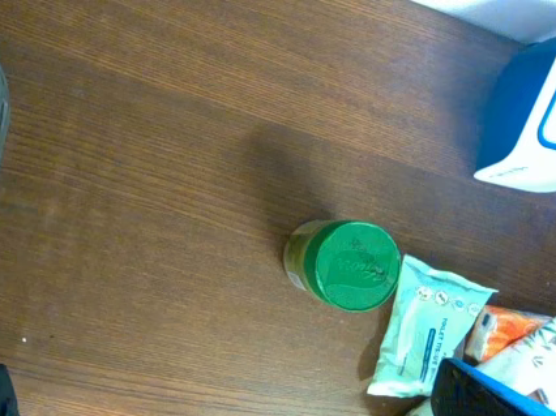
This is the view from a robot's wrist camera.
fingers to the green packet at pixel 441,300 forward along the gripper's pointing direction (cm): 24
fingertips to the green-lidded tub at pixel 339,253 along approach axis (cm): 19
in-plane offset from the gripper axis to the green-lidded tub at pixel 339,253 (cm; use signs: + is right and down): [8, 7]
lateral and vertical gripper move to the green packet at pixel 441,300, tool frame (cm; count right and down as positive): [19, 14]
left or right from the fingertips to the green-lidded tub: right
